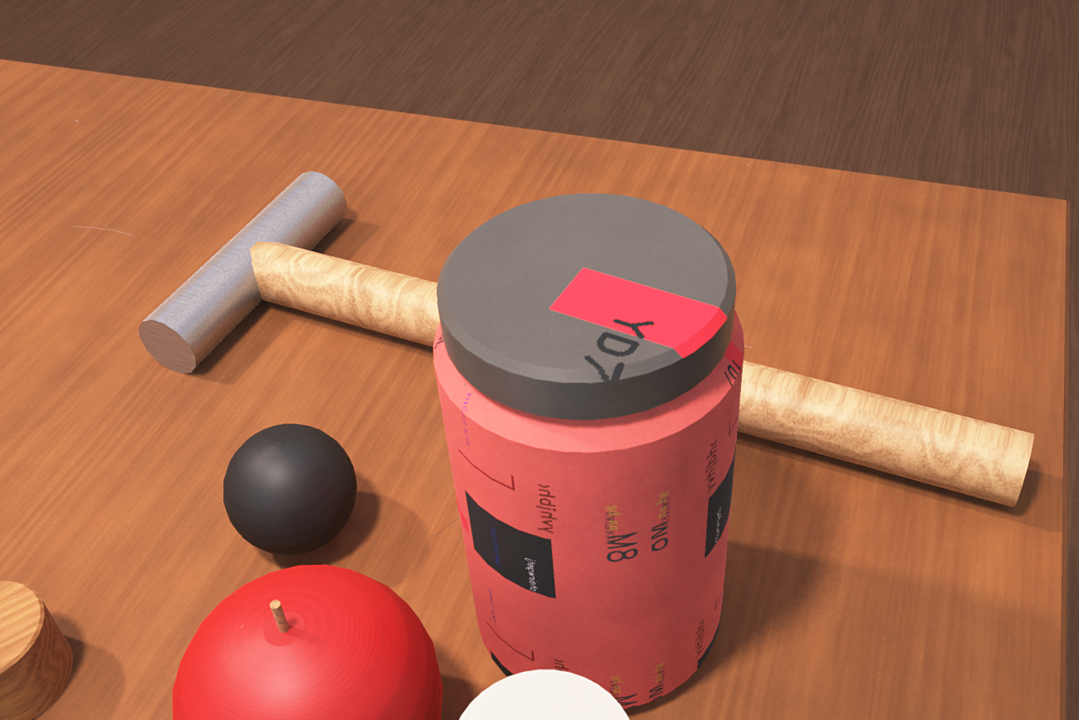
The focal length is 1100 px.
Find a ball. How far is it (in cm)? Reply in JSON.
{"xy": [289, 489], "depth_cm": 34.1}
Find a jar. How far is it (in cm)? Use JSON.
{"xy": [593, 435], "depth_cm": 24.0}
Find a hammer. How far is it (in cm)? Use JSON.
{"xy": [414, 317], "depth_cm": 42.6}
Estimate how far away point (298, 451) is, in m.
0.346
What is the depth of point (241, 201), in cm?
52.8
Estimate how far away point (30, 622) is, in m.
0.323
